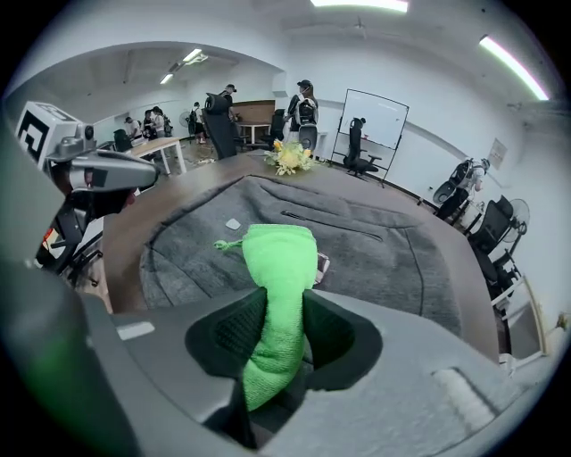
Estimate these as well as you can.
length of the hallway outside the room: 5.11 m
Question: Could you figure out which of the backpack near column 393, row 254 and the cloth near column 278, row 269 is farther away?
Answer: the backpack

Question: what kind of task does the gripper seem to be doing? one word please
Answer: grasping

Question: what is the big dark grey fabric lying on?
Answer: the brown table

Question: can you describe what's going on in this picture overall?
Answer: a gripper is holding a bright green piece of fabric over a table with a dark grey garment or cloth spread across it. behind the table is a white-walled room with office chairs, a whiteboard and several people. there's also a yellowish flower arrangement near the far edge of the table.

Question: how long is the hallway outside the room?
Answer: the hallway outside the room is 5.11 m long.

